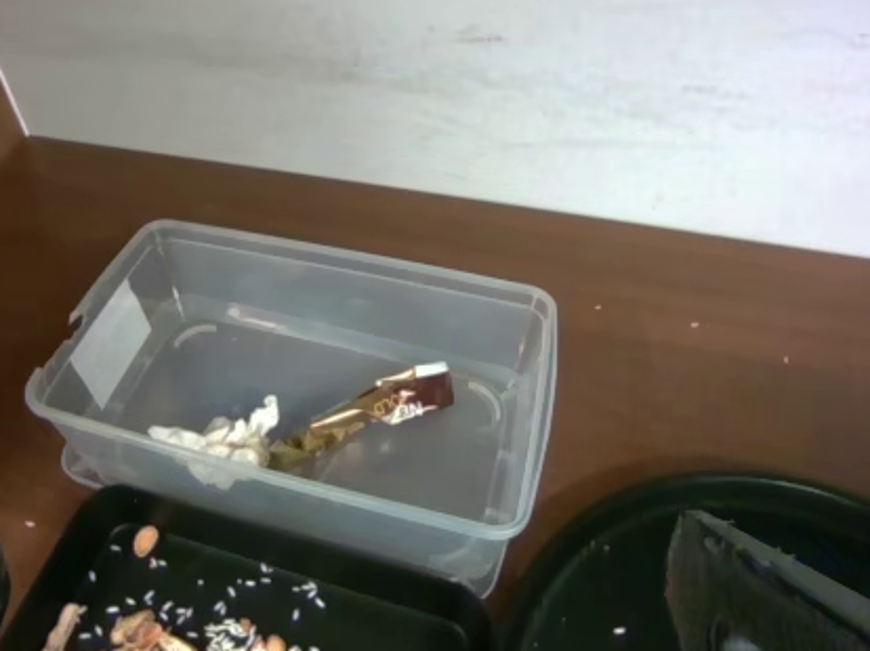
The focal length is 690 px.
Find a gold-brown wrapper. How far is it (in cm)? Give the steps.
Position in the image: (412, 393)
Edges: (271, 452), (450, 378)
Span in the image = √((450 − 271)² + (452 − 378)²) = 194 px
Physical span ≈ 14.1 cm
Distance from the camera = focal length × physical span ÷ span in the image = 690 × 14.1 ÷ 194 = 50.1 cm
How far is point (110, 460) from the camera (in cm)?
45.2
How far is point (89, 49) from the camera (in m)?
0.696
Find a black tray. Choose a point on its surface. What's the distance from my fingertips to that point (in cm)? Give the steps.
Where the fingertips would meet: at (334, 553), depth ≈ 9.5 cm
Black tray: at (398, 633), depth ≈ 41.8 cm
Forward = object depth − fingertip depth = 41.8 − 9.5 = 32.3 cm
Right of the fingertips ≈ 3.6 cm
Down from the fingertips ≈ 16.3 cm
Distance = √(forward² + right² + down²) = √(32.3² + 3.6² + 16.3²) = 36.4 cm
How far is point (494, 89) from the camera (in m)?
0.605
